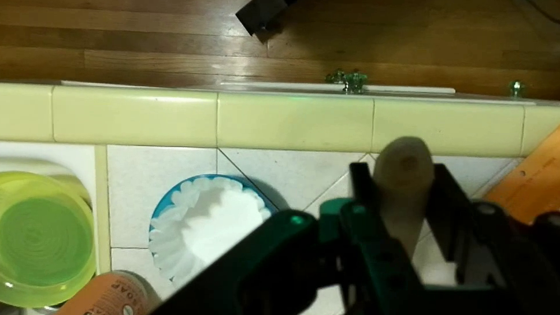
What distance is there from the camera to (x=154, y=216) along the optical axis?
39.7cm

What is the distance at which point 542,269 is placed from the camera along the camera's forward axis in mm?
89

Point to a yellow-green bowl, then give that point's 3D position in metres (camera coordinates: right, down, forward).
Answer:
(21, 240), at (-0.337, 0.108, 0.594)

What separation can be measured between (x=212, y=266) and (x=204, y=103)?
0.329 meters

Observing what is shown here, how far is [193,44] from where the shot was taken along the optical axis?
4.284 ft

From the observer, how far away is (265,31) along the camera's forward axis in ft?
4.215

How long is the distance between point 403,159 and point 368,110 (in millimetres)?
257

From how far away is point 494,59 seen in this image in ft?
4.135

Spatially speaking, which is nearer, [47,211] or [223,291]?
[223,291]

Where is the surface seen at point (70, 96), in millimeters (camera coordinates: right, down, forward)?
(-198, -59, 423)

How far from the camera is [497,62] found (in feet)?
4.137

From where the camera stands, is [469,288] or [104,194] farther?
[104,194]

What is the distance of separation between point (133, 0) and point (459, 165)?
3.828 ft

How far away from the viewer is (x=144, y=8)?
4.243 ft

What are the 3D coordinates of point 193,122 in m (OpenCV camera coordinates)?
(-0.083, -0.035, 0.422)

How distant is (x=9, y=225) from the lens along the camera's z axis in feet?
1.939

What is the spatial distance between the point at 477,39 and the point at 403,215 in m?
1.281

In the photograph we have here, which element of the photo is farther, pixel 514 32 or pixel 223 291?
pixel 514 32
